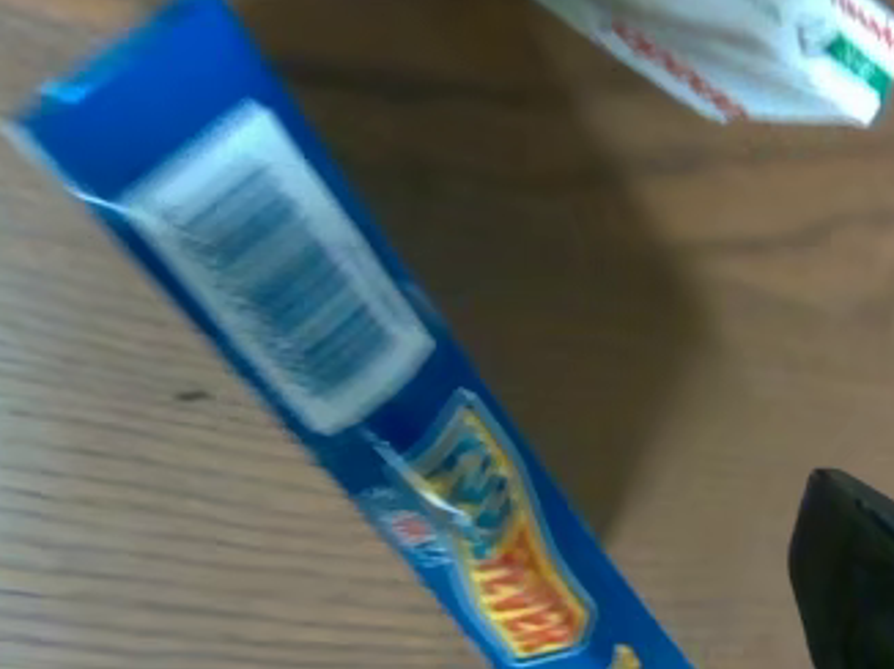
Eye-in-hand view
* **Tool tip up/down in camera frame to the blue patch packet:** up
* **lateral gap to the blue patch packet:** left: 2 centimeters
